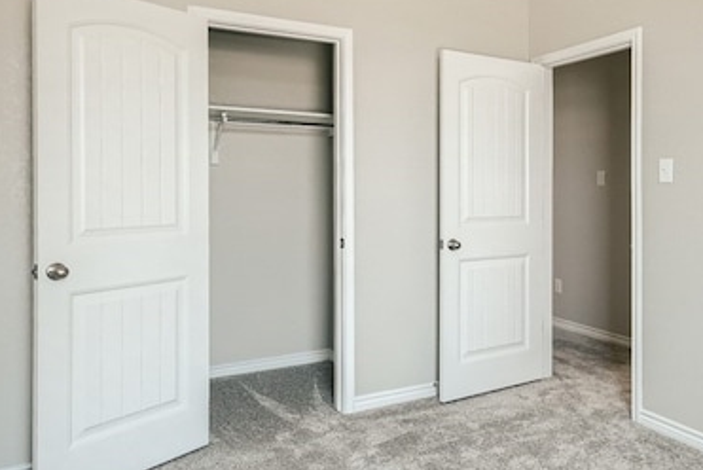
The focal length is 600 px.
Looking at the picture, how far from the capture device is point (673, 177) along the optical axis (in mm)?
2704

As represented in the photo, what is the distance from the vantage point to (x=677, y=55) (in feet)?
8.67

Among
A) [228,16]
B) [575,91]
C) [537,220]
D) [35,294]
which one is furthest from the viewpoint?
[575,91]

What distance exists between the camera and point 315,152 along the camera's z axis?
426 cm

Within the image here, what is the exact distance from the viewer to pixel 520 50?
3657 mm

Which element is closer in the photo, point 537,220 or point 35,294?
point 35,294

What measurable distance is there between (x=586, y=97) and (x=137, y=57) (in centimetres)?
349

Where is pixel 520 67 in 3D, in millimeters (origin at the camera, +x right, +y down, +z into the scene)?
(1035, -1030, 3488)

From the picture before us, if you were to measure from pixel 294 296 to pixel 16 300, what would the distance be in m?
1.87

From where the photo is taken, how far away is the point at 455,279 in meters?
3.42

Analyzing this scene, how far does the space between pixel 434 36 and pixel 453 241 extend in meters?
1.21

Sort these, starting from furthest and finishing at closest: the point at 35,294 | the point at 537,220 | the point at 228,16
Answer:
the point at 537,220, the point at 228,16, the point at 35,294

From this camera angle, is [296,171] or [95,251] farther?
[296,171]

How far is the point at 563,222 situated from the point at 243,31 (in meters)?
3.19

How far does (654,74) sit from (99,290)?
2723mm

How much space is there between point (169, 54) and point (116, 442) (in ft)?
5.40

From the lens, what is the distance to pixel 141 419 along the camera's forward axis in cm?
277

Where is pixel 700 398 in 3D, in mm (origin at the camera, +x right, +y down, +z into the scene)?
(1642, 776, 2651)

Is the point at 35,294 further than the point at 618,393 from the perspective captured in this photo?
No

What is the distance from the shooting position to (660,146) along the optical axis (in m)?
2.77

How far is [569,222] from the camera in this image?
490 cm

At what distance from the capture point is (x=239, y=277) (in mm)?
4130

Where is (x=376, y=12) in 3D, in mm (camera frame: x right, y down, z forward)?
(143, -1243, 3262)
